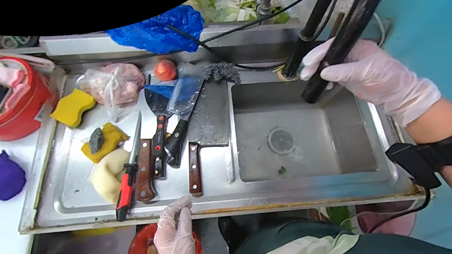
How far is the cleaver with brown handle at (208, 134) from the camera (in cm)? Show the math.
Endpoints: (224, 80), (193, 196)
Real size ~ 34.9 cm
Size in the image = sqrt((224 - 193)**2 + (196 - 80)**2) = 120 px
Focal length ~ 200 px
Distance from the camera = focal length * real size / size in the image = 200 * 34.9 / 120 = 58.2 cm
